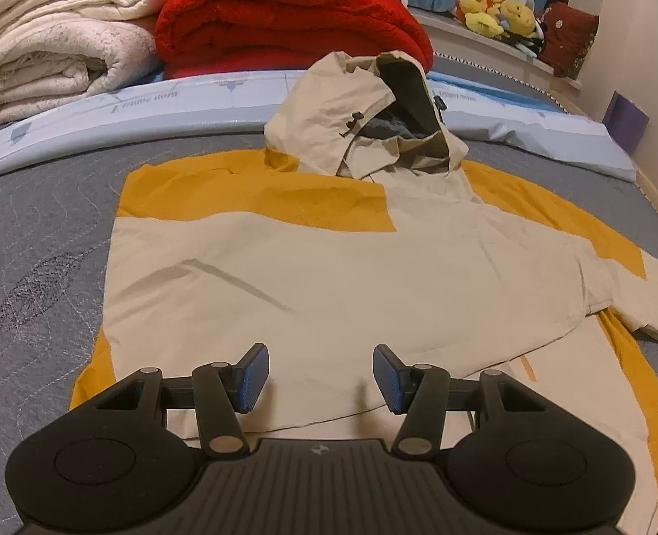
depth reading for the spot at (224,226): 262 millimetres
the spot at (231,135) z-depth: 428 millimetres
viewer distance to the spot at (514,80): 968 millimetres
viewer distance to the spot at (105,99): 431 millimetres
depth of the spot at (237,114): 435 millimetres
